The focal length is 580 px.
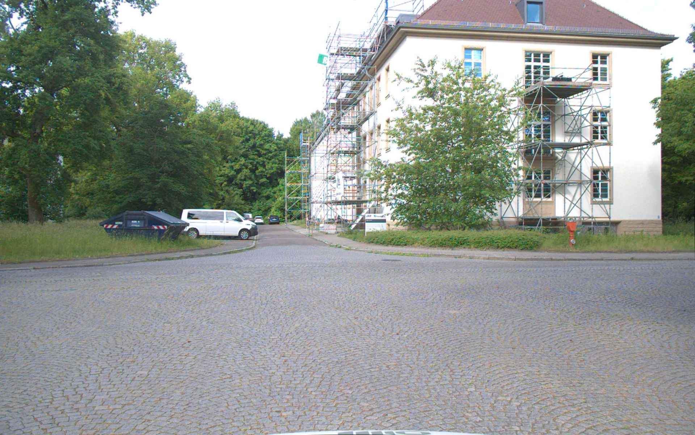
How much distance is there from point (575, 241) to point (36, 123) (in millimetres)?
33600

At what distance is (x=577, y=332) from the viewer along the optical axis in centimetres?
784

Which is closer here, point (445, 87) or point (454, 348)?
point (454, 348)

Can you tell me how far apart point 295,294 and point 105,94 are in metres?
32.4

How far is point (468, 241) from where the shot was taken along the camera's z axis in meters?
25.3

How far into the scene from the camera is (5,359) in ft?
21.1

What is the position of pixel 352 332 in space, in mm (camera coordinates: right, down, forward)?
(-17, 1506, 7778)

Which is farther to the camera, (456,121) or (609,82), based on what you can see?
(609,82)

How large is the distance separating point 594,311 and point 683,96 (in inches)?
894

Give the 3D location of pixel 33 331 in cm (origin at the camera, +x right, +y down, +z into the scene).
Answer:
(-440, 154, 803)

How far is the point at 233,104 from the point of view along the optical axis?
225 feet

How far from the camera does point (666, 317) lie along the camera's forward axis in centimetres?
913

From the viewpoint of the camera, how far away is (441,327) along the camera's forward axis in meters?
8.07

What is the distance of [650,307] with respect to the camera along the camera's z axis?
33.3 feet

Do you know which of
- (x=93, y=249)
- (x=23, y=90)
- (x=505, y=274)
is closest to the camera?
(x=505, y=274)

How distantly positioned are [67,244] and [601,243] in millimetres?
21403

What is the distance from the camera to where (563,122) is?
1435 inches

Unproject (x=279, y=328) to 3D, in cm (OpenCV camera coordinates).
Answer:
(-102, 150, 807)

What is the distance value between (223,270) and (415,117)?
18142 millimetres

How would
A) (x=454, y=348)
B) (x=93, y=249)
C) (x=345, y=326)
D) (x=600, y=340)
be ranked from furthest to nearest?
(x=93, y=249), (x=345, y=326), (x=600, y=340), (x=454, y=348)

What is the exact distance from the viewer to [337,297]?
11.1 metres

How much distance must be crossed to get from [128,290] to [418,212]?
19447 millimetres

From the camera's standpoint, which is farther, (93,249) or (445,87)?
(445,87)
